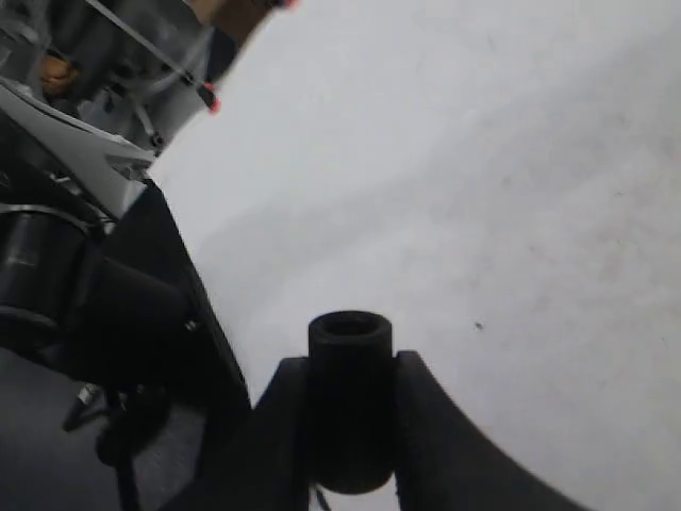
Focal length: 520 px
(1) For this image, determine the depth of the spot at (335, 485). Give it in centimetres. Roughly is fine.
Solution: 11 cm
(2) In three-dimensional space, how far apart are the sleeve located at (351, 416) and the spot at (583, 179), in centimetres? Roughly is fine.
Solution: 24 cm
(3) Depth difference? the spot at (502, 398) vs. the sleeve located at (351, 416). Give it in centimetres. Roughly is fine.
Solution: 17 cm
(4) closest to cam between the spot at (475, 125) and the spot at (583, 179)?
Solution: the spot at (583, 179)
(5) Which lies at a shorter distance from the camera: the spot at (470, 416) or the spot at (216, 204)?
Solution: the spot at (470, 416)
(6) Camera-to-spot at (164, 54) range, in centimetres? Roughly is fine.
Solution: 314 cm
